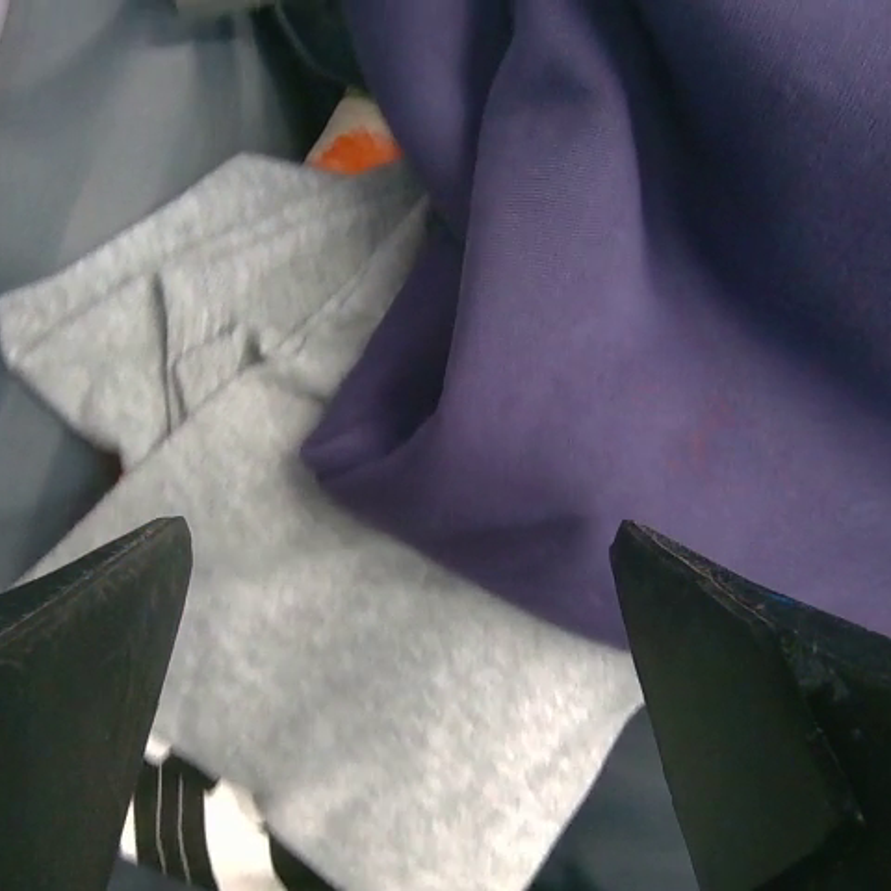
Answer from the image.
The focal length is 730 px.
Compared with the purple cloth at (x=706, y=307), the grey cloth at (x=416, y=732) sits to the left in the photo.
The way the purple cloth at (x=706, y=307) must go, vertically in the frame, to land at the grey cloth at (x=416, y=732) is down.
